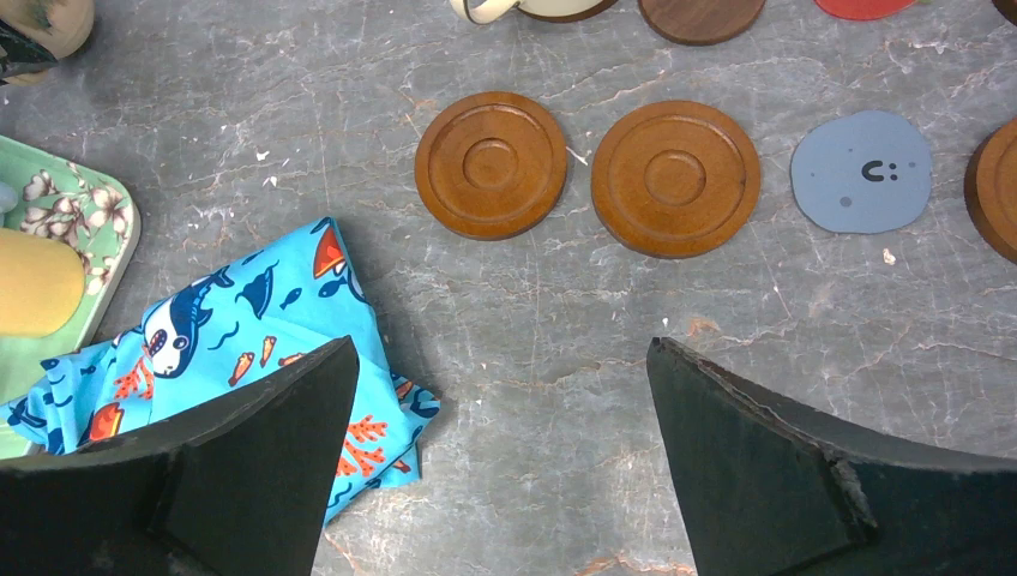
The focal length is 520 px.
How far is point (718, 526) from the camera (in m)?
0.101
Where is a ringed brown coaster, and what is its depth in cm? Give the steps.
Location: (697, 23)
Opposite edges: (648, 22), (753, 22)
Size in pixels = 753 - 648 = 105 px
Actual size ≈ 7.2 cm
Distance from the camera = focal length · actual size / size in pixels = 520 · 7.2 / 105 = 35.7 cm
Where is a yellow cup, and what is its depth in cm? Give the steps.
Location: (40, 263)
Opposite edges: (42, 238), (42, 335)
Size in pixels = 335 - 238 = 97 px
Actual size ≈ 7.4 cm
Distance from the camera = focal length · actual size / size in pixels = 520 · 7.4 / 97 = 39.7 cm
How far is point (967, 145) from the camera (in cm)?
32.8
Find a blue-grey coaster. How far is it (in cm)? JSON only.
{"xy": [862, 156], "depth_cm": 33.5}
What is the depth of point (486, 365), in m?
0.351
